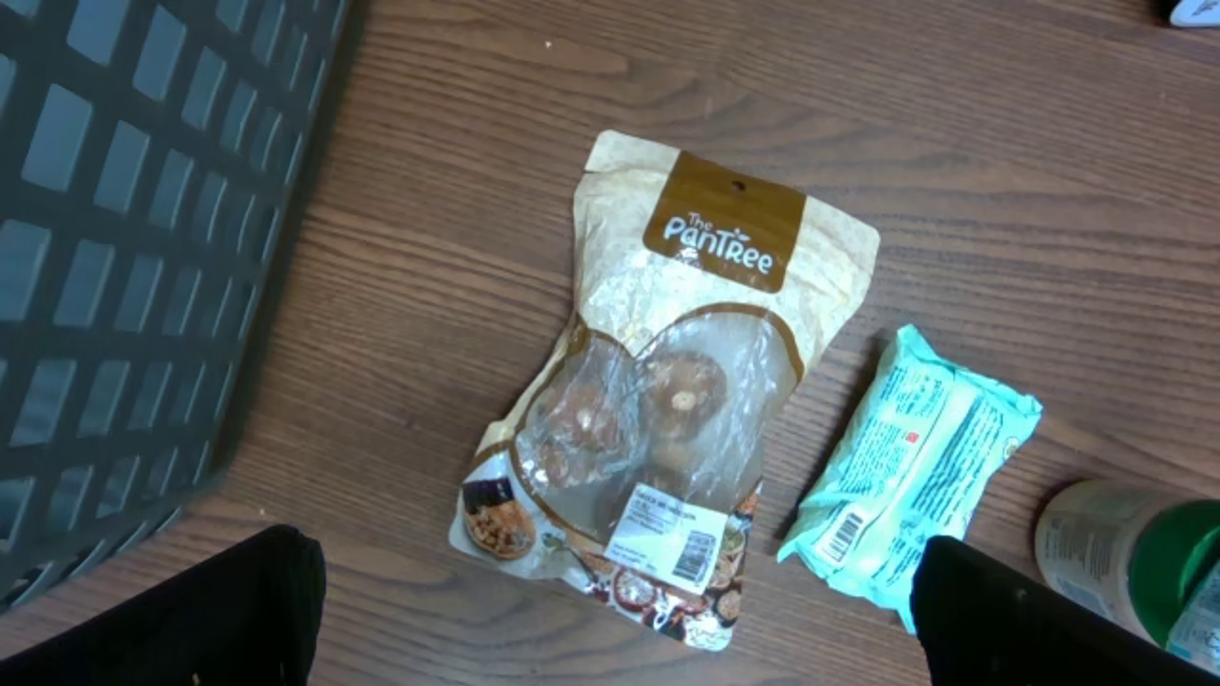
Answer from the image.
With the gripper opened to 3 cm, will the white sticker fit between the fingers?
no
